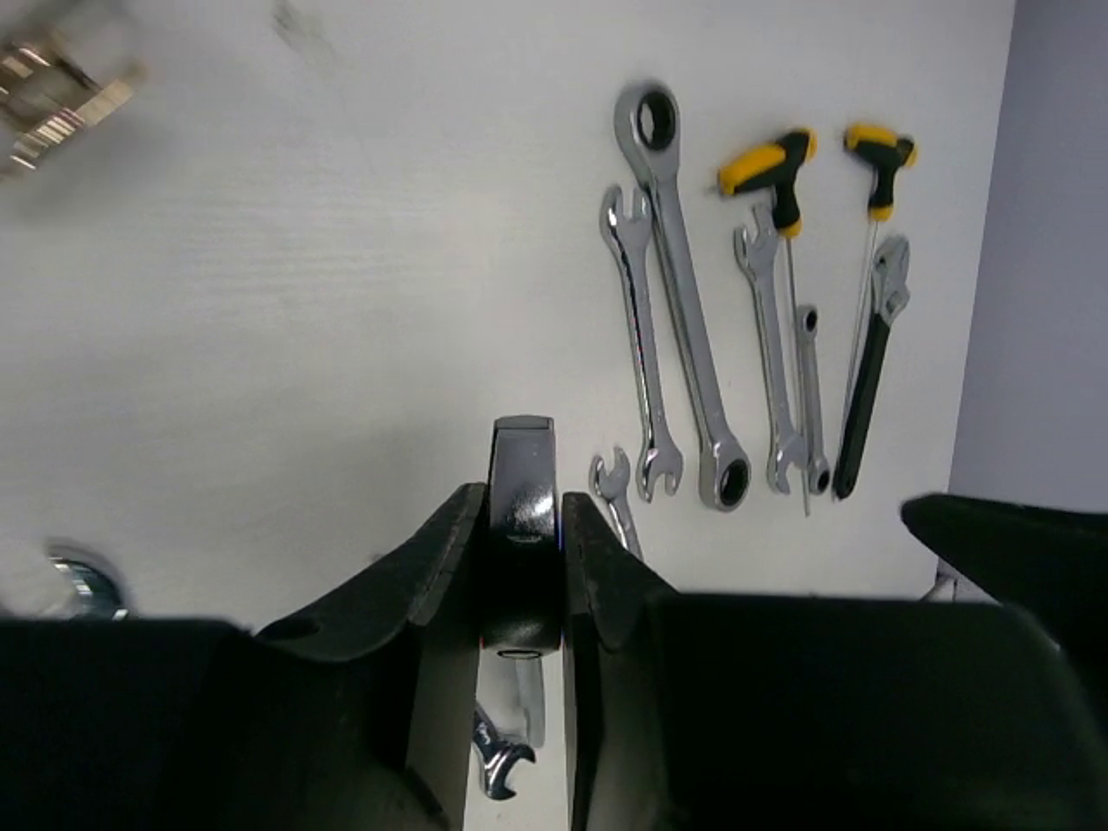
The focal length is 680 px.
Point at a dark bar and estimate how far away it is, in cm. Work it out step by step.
Location: (523, 494)
Edge pixels: (520, 416), (520, 655)
Apparent span = 655 − 416 = 239 px
True span ≈ 4.7 cm
Depth = focal length × true span ÷ apparent span = 680 × 4.7 ÷ 239 = 13.4 cm
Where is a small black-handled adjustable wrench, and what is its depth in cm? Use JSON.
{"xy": [866, 371], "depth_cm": 47.3}
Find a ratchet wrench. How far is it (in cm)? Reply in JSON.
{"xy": [684, 295], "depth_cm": 32.7}
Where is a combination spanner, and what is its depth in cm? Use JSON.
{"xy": [639, 338], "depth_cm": 31.6}
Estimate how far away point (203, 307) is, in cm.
19.3
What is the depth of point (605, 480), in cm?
32.0
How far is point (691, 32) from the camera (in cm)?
30.1
